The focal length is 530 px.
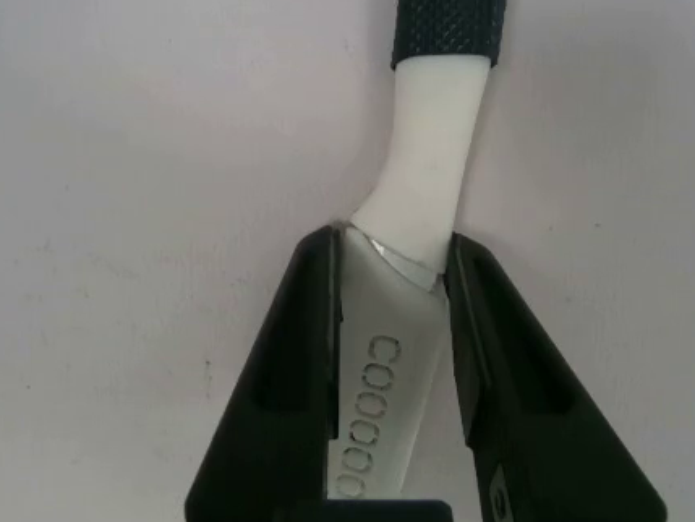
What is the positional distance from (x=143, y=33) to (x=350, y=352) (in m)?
0.09

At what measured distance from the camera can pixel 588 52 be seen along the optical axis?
0.389ft

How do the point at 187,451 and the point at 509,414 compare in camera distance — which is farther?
the point at 187,451

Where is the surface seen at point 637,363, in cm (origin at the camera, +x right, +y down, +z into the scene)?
(7.5, 2.7, 13.5)

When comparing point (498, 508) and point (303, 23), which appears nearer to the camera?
point (498, 508)

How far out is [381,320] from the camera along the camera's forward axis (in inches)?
4.73

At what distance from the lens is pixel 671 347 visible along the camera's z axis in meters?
0.13

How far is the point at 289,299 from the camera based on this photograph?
100 millimetres

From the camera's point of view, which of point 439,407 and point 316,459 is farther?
point 439,407

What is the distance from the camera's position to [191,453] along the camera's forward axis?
14.2 centimetres

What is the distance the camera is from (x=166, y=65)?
12.2 centimetres

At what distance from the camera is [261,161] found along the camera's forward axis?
125 mm

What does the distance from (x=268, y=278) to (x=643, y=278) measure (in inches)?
3.67

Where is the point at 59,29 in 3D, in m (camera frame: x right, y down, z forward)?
(-0.066, -0.053, 0.121)

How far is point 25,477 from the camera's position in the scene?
14.5 cm

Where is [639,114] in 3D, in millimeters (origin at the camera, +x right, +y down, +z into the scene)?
(67, -34, 121)

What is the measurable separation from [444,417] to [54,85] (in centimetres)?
12.3

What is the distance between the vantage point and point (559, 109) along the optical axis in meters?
0.12

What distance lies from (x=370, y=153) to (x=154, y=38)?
56mm

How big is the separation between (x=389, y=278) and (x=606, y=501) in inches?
2.47

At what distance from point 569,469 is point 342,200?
7.7 cm
